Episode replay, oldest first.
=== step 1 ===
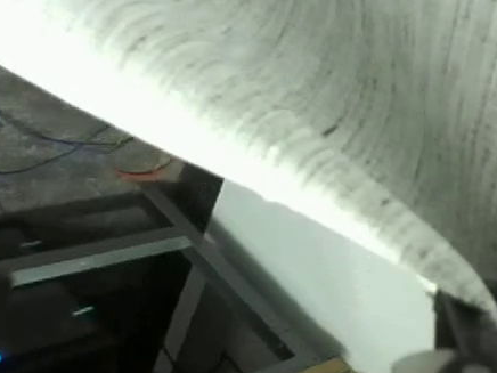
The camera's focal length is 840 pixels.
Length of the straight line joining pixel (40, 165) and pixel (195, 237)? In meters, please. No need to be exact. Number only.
0.4
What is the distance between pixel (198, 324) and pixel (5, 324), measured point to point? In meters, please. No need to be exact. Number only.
2.1
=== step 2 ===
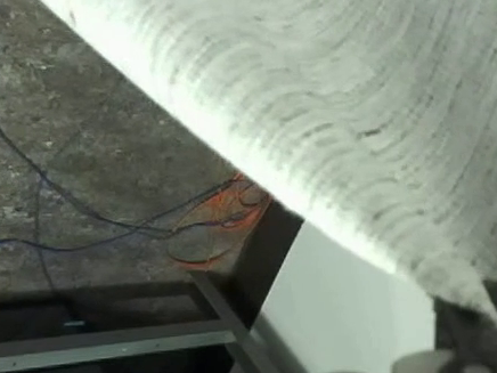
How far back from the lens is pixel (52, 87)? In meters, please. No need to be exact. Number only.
1.7
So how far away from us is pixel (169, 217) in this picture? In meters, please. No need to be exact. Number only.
2.0
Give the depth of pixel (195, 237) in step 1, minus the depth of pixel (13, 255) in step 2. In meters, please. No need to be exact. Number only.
0.3
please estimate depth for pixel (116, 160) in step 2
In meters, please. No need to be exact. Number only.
1.8
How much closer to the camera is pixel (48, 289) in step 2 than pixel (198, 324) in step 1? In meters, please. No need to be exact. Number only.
0.4
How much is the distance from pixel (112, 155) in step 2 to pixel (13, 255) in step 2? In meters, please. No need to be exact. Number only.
0.3
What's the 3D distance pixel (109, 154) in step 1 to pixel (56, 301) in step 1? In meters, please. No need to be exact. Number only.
0.4
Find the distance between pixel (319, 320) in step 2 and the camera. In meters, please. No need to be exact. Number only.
2.1
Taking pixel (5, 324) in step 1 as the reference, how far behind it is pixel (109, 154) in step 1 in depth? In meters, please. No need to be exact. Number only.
1.8
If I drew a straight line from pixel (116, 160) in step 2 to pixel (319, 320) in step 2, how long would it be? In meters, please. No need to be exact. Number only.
0.6
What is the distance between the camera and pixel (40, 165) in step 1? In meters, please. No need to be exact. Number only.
2.0
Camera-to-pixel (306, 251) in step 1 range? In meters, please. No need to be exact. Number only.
2.2
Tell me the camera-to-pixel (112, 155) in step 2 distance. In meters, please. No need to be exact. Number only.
1.8
